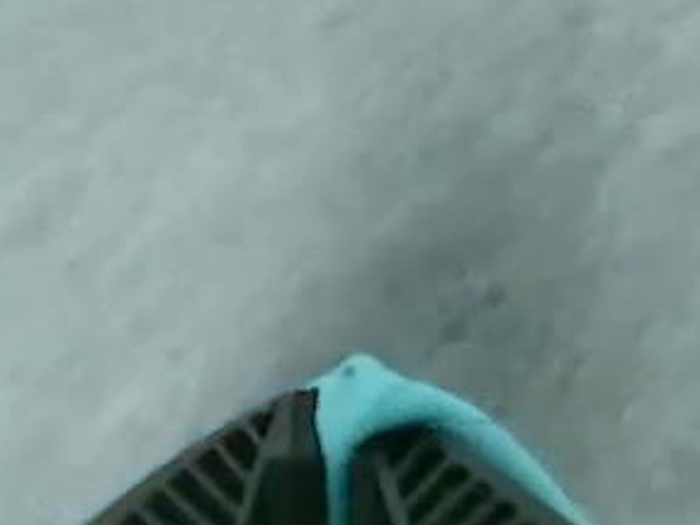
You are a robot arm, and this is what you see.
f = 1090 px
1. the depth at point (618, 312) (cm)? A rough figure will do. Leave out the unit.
31
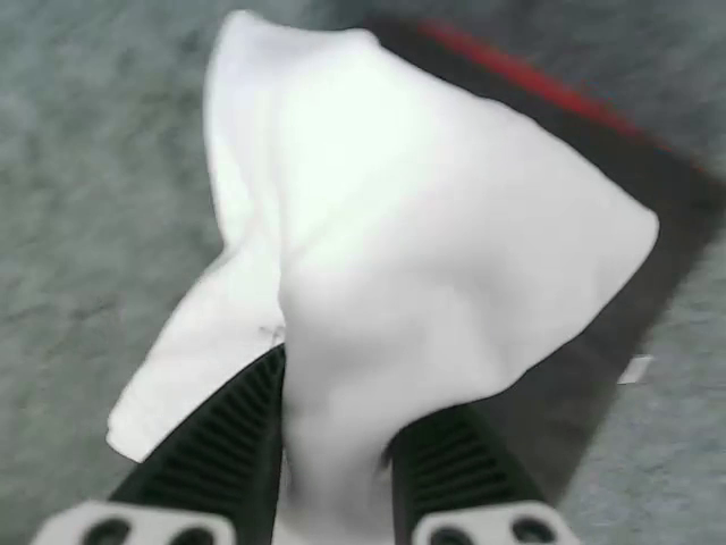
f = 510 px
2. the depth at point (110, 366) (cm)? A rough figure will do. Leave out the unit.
23
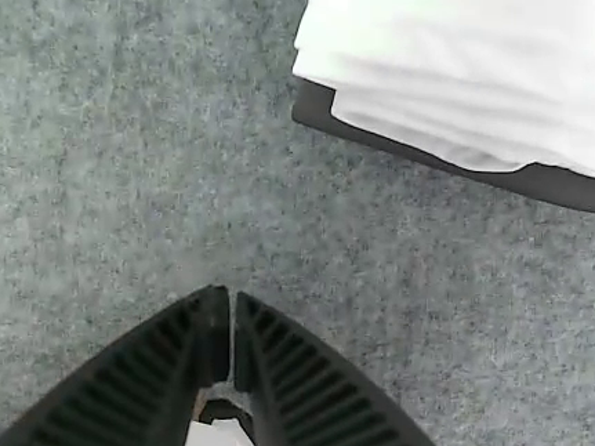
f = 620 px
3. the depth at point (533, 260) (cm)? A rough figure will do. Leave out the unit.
24
